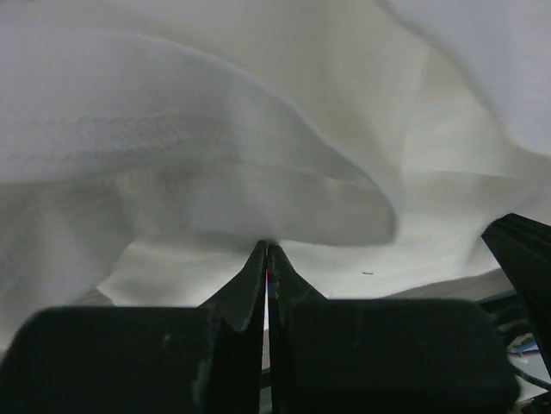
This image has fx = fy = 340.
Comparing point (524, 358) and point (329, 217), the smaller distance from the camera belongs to point (329, 217).
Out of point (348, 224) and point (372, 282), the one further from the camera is point (372, 282).
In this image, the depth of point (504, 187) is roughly 6 inches.
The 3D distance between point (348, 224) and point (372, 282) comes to 2 inches.
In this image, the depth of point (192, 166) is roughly 4 inches.
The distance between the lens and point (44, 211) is 4 inches.
